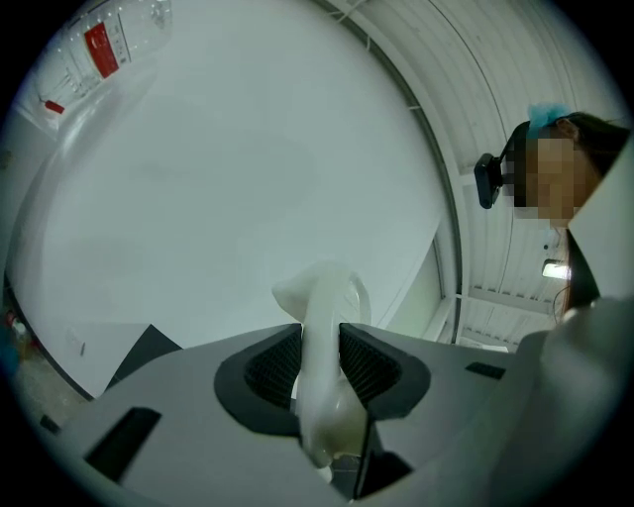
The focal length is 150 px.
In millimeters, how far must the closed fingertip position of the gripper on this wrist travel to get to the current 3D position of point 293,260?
371

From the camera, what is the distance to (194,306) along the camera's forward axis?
1.079 ft

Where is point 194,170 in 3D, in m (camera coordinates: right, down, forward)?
(-0.324, -0.216, 0.297)

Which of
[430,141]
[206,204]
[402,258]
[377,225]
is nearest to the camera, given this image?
[206,204]

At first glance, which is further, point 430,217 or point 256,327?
point 430,217

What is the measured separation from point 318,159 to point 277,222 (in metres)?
0.27

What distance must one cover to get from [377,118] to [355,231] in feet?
2.20

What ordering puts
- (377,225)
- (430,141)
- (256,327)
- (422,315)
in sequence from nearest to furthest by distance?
(256,327), (377,225), (430,141), (422,315)

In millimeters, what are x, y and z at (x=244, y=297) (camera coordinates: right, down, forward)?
(-216, 131, 400)

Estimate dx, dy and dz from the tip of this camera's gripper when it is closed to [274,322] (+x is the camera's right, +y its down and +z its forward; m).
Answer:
(-0.150, 0.175, 0.344)

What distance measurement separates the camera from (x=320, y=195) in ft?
1.62

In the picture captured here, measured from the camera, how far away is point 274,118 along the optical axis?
0.38 meters

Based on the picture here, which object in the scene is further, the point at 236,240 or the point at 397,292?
the point at 397,292

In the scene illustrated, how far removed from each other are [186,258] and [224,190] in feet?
0.68

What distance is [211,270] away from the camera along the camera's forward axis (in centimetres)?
35.0

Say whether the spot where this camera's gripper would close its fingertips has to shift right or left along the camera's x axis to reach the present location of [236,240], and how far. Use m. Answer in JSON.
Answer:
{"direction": "left", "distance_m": 0.231}

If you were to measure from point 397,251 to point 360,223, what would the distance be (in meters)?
0.34

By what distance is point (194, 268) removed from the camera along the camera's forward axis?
0.33m

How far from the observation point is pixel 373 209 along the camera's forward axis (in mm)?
637

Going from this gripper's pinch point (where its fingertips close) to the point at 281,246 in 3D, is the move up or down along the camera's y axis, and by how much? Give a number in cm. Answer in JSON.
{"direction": "up", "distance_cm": 7.4}

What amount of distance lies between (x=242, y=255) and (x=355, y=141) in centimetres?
63.9

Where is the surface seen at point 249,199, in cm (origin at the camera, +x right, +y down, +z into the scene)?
(-19.2, -14.9, 38.2)

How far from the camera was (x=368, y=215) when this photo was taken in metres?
0.62

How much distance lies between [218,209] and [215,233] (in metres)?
0.06

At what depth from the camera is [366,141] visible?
1.912 ft

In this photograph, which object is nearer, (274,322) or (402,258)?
(274,322)

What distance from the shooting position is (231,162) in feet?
1.12
